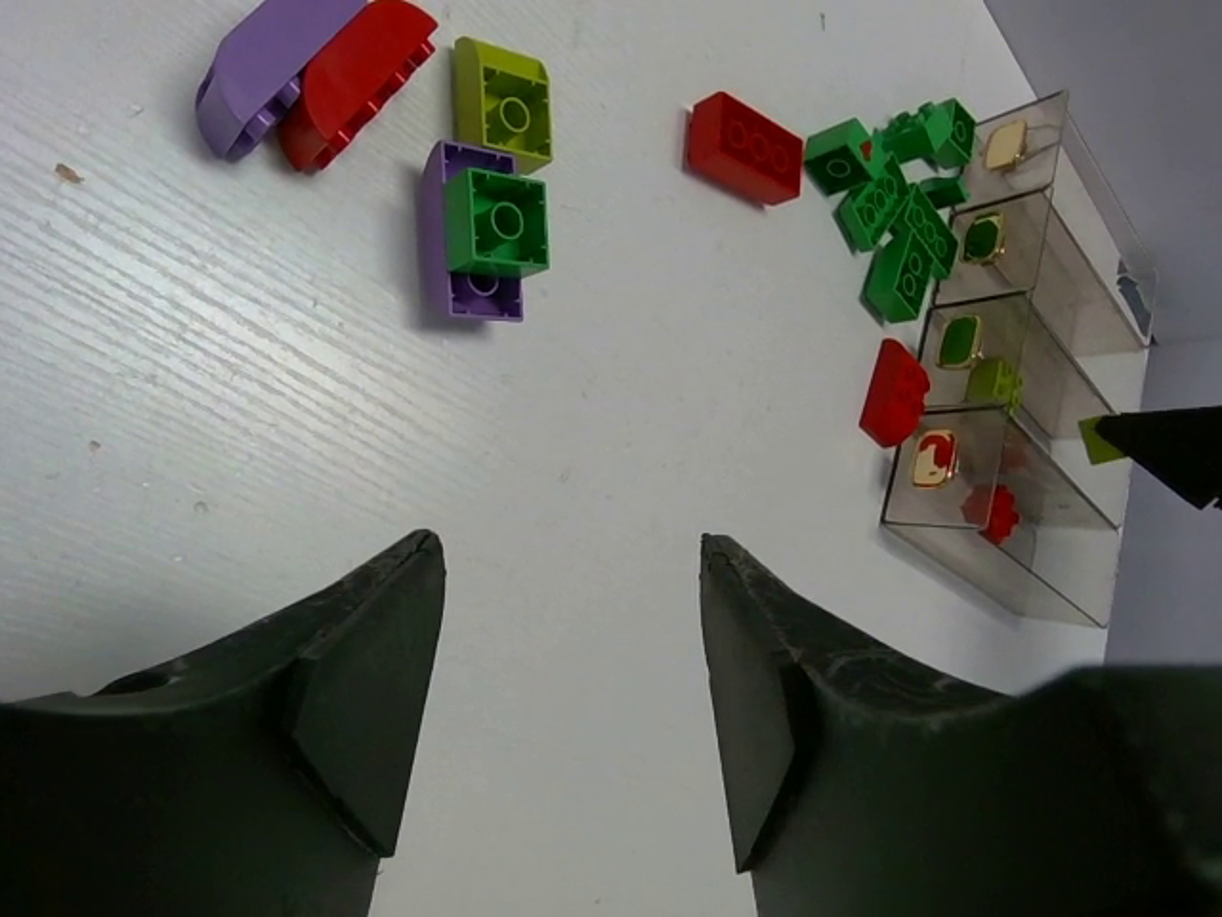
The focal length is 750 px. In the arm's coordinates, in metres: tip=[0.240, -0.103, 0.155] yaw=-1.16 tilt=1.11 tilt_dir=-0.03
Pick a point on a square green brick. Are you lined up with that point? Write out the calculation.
Square green brick: at (493, 211)
Where the gripper would land, going straight down: (314, 530)
Error right in the image ~ 0.043 m
Error up in the image ~ 0.110 m
Image right, in the arm's axes = (cos(yaw), sin(yaw)) = (cos(-1.16), sin(-1.16)) = (0.399, -0.917)
Image up, in the arm's axes = (-sin(yaw), cos(yaw)) = (0.917, 0.399)
Move = error right * image right + error up * image up = 0.043 * (0.399, -0.917) + 0.110 * (0.917, 0.399) = (0.118, 0.004) m
Target = tip + move = (0.240, -0.103) + (0.118, 0.004) = (0.358, -0.099) m
Distance to move = sqrt(0.118**2 + 0.004**2) = 0.118 m
Lined up (within 0.02 m)? 0.118 >= 0.02, so no
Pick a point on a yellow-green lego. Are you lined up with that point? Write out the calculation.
Yellow-green lego: at (503, 86)
Where the gripper would land, going straight down: (314, 530)
Error right in the image ~ 0.059 m
Error up in the image ~ 0.170 m
Image right, in the arm's axes = (cos(yaw), sin(yaw)) = (cos(-1.16), sin(-1.16)) = (0.399, -0.917)
Image up, in the arm's axes = (-sin(yaw), cos(yaw)) = (0.917, 0.399)
Move = error right * image right + error up * image up = 0.059 * (0.399, -0.917) + 0.170 * (0.917, 0.399) = (0.179, 0.014) m
Target = tip + move = (0.240, -0.103) + (0.179, 0.014) = (0.419, -0.089) m
Distance to move = sqrt(0.179**2 + 0.014**2) = 0.180 m
Lined up (within 0.02 m)? 0.180 >= 0.02, so no
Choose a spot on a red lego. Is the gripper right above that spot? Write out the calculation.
Red lego: at (739, 151)
Where the gripper would land, going straight down: (314, 530)
Error right in the image ~ 0.189 m
Error up in the image ~ 0.181 m
Image right, in the arm's axes = (cos(yaw), sin(yaw)) = (cos(-1.16), sin(-1.16)) = (0.399, -0.917)
Image up, in the arm's axes = (-sin(yaw), cos(yaw)) = (0.917, 0.399)
Move = error right * image right + error up * image up = 0.189 * (0.399, -0.917) + 0.181 * (0.917, 0.399) = (0.241, -0.101) m
Target = tip + move = (0.240, -0.103) + (0.241, -0.101) = (0.481, -0.204) m
Distance to move = sqrt(0.241**2 + (-0.101)**2) = 0.261 m
Lined up (within 0.02 m)? 0.261 >= 0.02, so no
